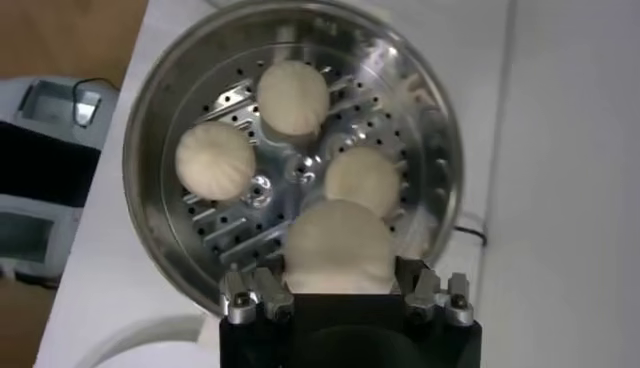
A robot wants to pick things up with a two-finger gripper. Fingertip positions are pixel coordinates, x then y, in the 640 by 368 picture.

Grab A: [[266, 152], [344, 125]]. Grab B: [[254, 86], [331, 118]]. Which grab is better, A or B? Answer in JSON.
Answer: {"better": "B", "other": "slips"}

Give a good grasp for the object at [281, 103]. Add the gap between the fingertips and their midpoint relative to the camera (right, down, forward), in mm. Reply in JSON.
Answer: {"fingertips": [[249, 99], [335, 106]], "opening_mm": 90, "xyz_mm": [-32, -87, 346]}

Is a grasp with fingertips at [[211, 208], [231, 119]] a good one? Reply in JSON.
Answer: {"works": true}

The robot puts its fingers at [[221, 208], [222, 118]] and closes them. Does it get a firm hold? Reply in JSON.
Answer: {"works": true}

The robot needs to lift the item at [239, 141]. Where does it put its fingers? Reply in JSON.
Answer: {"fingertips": [[176, 181], [259, 148]]}

